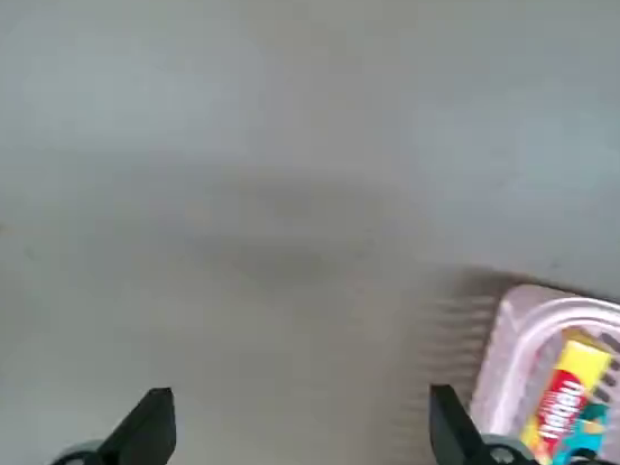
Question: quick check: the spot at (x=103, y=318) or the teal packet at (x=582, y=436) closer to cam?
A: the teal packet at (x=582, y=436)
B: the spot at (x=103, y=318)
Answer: A

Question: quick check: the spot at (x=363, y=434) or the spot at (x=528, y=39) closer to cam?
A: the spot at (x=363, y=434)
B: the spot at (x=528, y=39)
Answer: B

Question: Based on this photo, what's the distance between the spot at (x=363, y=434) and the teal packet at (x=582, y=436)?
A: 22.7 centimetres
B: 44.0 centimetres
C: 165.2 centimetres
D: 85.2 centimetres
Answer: A

